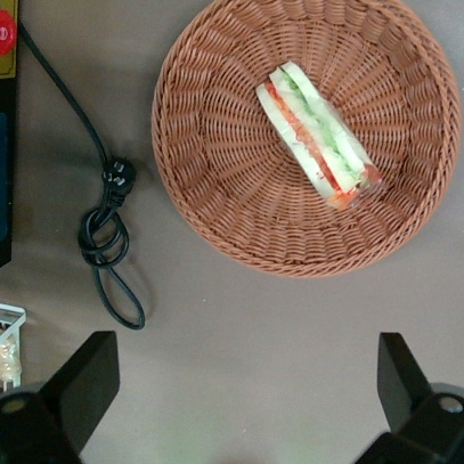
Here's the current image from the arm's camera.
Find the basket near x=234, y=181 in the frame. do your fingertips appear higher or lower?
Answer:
Lower
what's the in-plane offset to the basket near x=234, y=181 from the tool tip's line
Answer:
Left by 4.2 centimetres, up by 1.3 centimetres
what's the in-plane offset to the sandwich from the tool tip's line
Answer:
Right by 5.2 centimetres, up by 5.1 centimetres
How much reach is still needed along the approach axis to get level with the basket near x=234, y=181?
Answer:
33.5 centimetres
